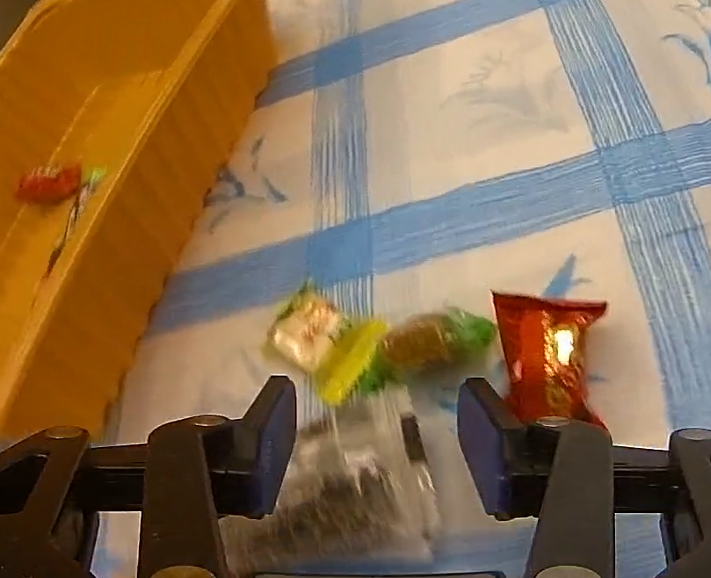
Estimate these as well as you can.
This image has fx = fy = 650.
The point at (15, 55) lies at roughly 14.2 inches from the camera.
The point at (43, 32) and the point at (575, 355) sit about 15.0 inches from each other.
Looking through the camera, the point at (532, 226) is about 8.4 inches away.
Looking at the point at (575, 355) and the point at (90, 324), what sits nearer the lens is the point at (575, 355).
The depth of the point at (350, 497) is 6.8 inches.
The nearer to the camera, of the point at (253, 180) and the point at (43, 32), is the point at (253, 180).
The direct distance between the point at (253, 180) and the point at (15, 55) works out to 8.4 inches.
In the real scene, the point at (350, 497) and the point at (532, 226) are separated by 4.2 inches, point to point.
